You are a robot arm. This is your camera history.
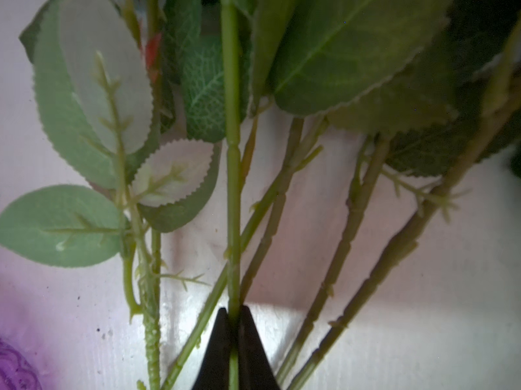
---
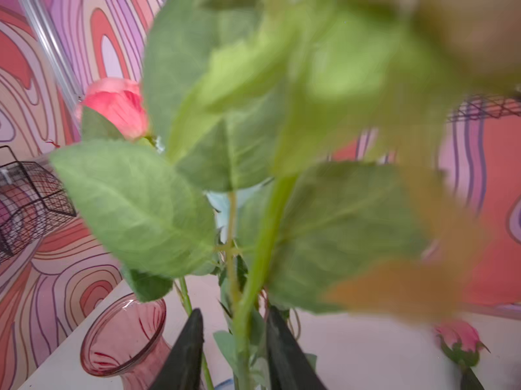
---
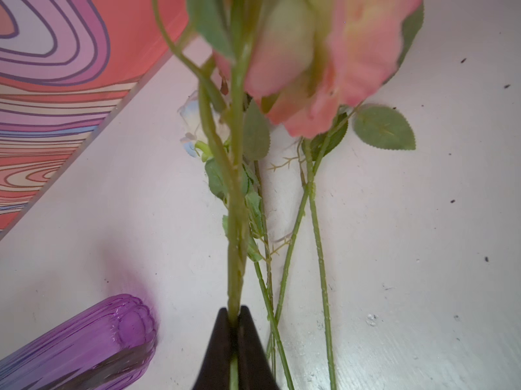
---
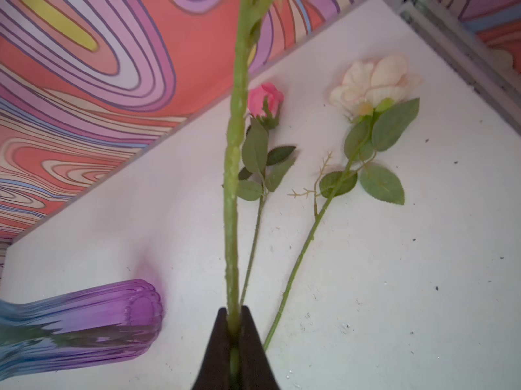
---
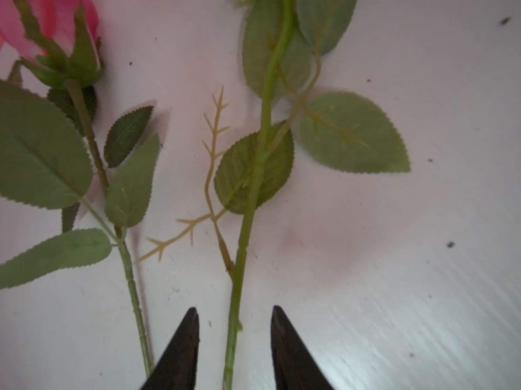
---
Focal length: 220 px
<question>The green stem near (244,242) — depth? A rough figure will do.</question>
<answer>12 centimeters</answer>
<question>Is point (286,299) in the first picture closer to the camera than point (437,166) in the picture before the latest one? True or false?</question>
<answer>true</answer>
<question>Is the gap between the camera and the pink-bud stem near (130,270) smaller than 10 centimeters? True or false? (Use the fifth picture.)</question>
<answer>false</answer>
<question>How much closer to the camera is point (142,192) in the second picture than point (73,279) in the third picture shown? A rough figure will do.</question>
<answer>28 centimeters</answer>
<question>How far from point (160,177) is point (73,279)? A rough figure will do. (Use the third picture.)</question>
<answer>26 centimeters</answer>
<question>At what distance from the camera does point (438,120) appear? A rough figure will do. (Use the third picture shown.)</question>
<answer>21 centimeters</answer>
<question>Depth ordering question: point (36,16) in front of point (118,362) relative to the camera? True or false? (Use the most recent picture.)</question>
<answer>true</answer>
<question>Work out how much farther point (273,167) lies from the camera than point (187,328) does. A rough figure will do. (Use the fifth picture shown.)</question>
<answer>3 centimeters</answer>
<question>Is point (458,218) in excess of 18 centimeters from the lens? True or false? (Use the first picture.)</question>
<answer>false</answer>
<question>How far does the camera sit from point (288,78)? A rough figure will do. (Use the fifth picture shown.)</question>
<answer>11 centimeters</answer>
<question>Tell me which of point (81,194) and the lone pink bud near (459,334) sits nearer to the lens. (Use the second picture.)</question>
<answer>point (81,194)</answer>
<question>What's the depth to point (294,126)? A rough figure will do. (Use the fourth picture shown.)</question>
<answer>34 centimeters</answer>
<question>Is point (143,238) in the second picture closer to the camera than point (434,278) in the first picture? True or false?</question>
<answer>true</answer>
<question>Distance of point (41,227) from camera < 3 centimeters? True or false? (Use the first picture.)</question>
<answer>false</answer>
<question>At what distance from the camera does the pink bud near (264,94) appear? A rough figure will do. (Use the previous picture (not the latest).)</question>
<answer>32 centimeters</answer>
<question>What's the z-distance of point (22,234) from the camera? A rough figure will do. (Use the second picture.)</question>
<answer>43 centimeters</answer>
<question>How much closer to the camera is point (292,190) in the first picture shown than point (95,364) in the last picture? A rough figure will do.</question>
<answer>5 centimeters</answer>
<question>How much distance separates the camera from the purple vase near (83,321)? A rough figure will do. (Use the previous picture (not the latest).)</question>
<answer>23 centimeters</answer>
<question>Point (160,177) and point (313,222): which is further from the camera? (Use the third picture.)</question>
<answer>point (160,177)</answer>
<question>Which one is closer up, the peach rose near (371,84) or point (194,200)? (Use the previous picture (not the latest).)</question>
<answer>the peach rose near (371,84)</answer>
